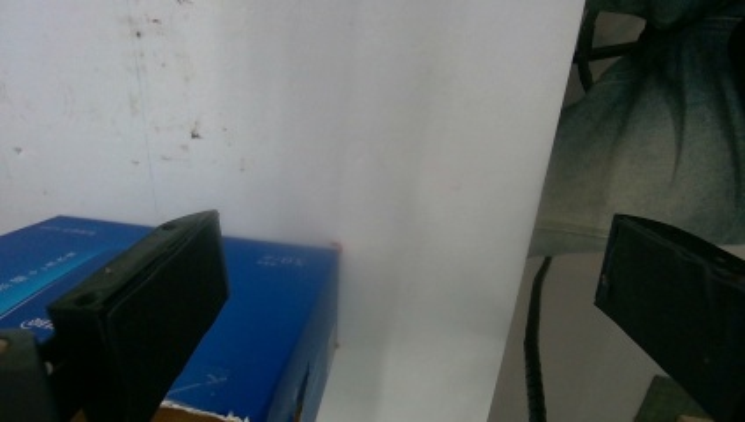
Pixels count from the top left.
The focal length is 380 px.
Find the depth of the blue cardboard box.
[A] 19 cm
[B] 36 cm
A
